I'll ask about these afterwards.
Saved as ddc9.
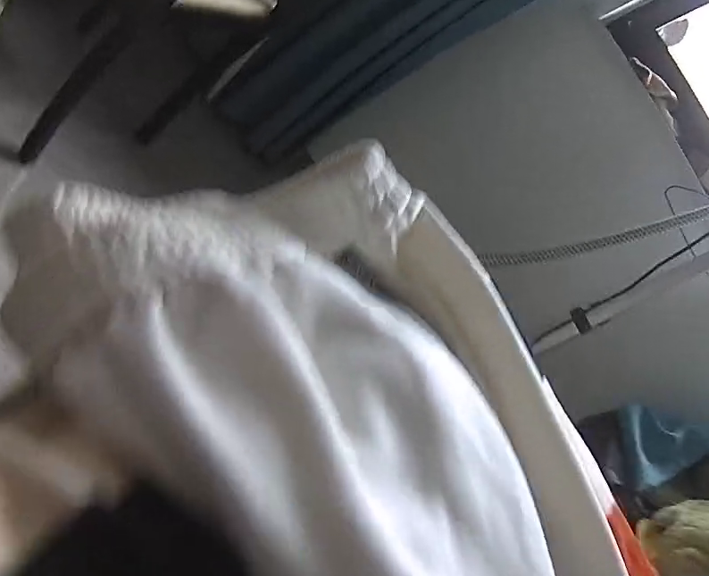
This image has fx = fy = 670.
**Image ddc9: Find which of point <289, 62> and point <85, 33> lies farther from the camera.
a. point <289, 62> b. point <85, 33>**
a.

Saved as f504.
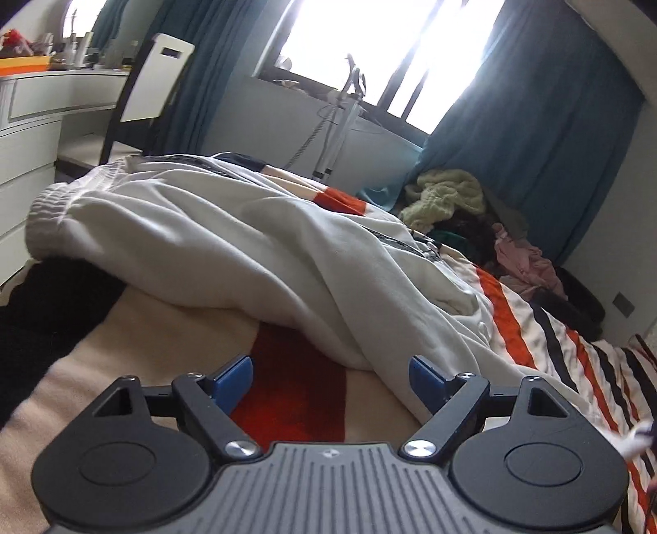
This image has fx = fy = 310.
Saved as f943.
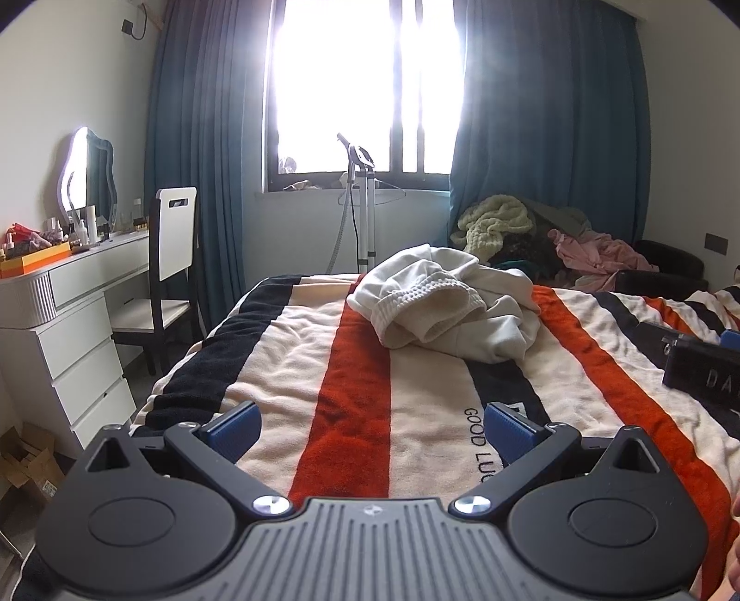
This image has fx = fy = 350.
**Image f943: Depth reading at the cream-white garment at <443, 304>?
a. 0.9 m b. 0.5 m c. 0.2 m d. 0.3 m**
b.

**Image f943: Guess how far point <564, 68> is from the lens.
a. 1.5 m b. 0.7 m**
a.

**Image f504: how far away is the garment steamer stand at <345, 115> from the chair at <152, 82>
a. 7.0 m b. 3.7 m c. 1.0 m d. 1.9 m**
c.

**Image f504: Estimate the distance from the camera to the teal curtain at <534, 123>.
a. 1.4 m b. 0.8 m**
a.

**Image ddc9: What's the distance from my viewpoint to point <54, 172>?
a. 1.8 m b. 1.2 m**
b.

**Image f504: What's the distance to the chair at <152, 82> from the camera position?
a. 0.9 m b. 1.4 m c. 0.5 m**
a.

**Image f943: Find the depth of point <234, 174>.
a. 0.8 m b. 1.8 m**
b.

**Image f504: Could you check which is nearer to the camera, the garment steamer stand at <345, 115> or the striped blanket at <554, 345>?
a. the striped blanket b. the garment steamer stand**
a.

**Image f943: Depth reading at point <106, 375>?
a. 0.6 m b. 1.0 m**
b.

